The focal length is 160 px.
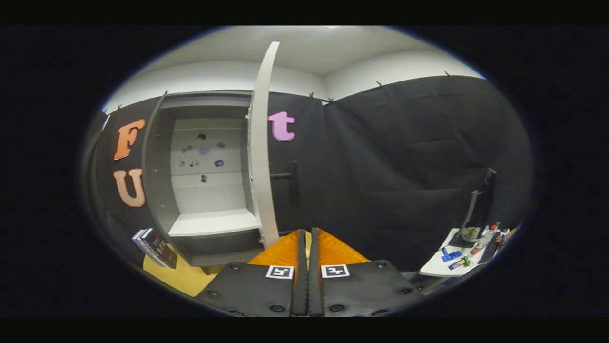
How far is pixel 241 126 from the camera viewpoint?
2.581 feet

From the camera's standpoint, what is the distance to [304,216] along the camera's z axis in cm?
112.7

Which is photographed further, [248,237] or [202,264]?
[248,237]

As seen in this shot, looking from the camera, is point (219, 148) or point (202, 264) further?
point (219, 148)

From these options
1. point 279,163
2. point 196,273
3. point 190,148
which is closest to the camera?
point 196,273

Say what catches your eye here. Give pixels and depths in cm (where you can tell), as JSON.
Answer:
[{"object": "open cabinet", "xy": [209, 190], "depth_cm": 69.2}, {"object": "book", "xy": [153, 246]}]

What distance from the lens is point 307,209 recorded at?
1149 millimetres

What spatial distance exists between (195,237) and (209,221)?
1.033ft

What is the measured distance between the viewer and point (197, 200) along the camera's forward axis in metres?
0.648

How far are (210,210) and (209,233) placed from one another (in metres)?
0.297

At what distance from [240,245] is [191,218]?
1.044 feet

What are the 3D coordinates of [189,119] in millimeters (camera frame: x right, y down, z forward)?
(-627, -349, 586)

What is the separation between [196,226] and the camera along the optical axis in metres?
0.476

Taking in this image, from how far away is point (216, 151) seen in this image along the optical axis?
71.7cm

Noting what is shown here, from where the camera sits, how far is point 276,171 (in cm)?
100.7

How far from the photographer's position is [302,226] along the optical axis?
111.3cm

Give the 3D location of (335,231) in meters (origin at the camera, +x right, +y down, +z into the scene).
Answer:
(0.234, 0.536, 1.262)

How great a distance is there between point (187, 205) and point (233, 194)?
0.897 feet
